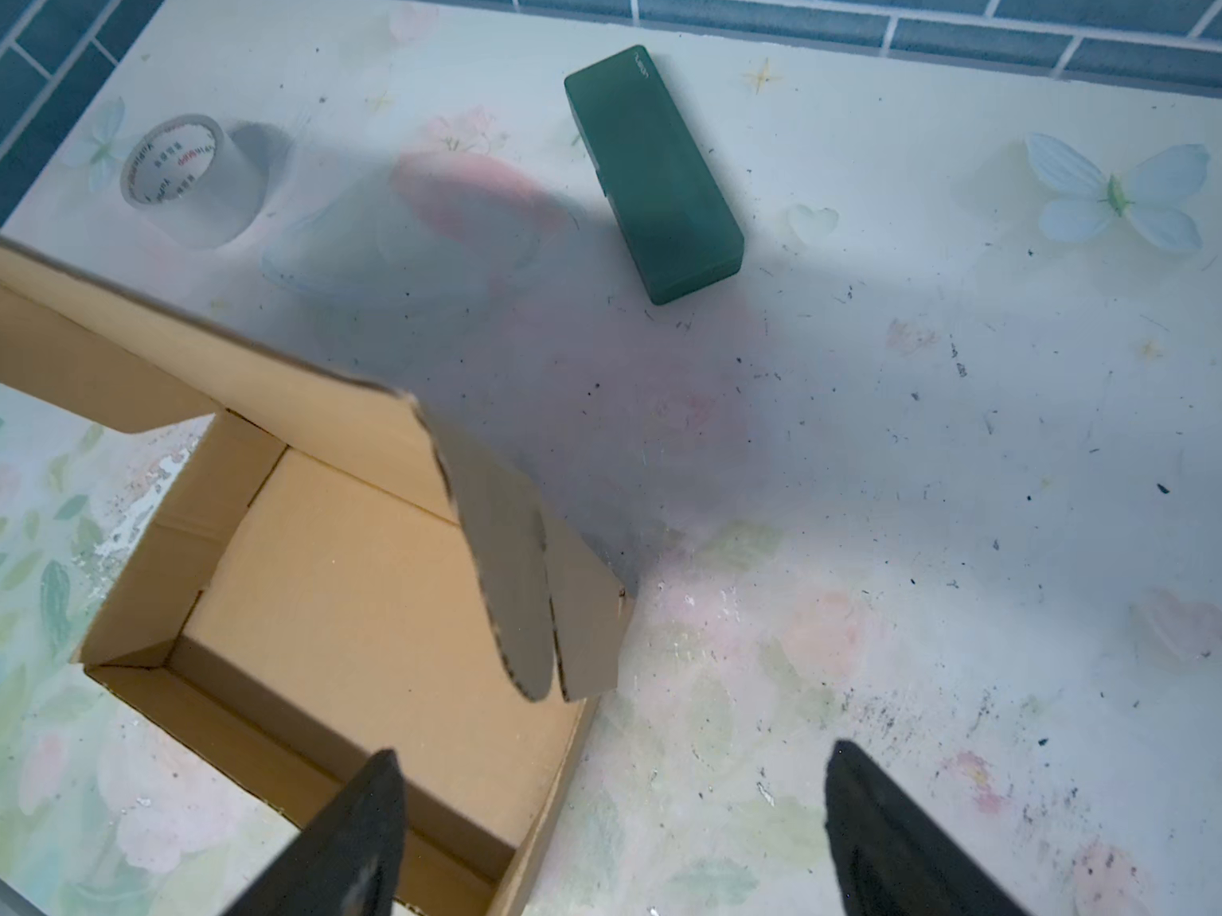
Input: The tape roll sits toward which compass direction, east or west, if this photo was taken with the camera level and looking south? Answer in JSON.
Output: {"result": "east"}
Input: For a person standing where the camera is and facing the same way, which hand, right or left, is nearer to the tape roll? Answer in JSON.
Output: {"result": "left"}
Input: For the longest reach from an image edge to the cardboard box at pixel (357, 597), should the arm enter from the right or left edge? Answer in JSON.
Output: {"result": "right"}
